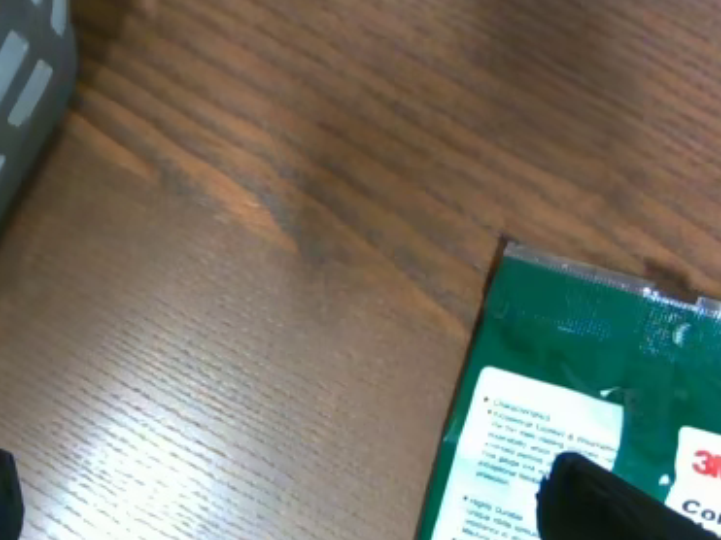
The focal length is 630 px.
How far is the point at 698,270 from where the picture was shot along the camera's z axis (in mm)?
245

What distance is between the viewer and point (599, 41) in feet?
0.800

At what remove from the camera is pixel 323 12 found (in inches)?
9.26

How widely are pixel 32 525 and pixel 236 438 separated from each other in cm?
8.4

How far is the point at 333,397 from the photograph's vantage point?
0.232m

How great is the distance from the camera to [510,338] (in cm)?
23.2

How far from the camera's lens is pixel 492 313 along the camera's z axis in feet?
0.766

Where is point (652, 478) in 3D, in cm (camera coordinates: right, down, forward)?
(9.7, 7.1, 22.8)

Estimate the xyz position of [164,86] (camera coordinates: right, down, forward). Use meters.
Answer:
(-0.074, -0.069, 0.229)

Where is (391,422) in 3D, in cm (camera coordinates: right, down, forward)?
(1.0, 5.6, 23.4)

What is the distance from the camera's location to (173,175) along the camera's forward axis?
229 millimetres

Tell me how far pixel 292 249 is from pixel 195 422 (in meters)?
0.073

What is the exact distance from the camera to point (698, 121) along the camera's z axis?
0.246 metres

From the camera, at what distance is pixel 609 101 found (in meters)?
0.244

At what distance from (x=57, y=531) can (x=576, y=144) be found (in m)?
0.239

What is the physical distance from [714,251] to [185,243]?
7.57 inches

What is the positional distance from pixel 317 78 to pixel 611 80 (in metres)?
0.107

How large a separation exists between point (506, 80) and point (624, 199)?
0.200ft
